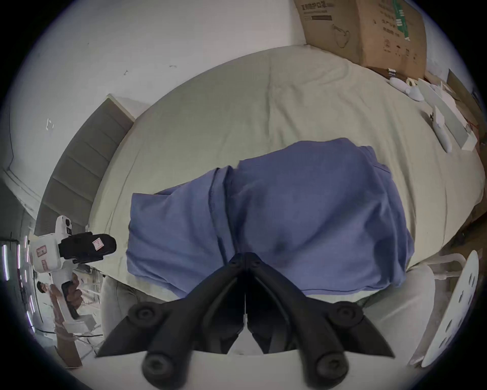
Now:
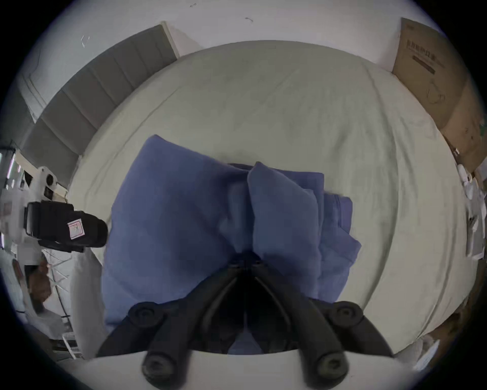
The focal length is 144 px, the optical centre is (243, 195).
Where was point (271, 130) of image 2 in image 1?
[185, 160]
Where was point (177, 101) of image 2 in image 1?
[139, 162]
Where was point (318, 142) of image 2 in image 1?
[209, 153]
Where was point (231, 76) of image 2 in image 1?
[166, 130]
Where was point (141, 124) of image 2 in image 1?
[123, 186]
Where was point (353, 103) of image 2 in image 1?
[241, 106]
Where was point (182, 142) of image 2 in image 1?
[147, 188]
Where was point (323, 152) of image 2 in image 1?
[211, 158]
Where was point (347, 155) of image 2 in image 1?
[227, 150]
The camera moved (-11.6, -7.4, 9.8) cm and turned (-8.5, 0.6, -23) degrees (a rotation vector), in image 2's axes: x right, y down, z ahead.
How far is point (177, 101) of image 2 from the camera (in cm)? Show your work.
Same point in image 1: (139, 162)
Lens distortion: too large to triangulate
Depth: about 26.0 cm
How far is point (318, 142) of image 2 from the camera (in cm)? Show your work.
Same point in image 1: (209, 153)
Lens distortion: too large to triangulate
Depth: about 15.4 cm
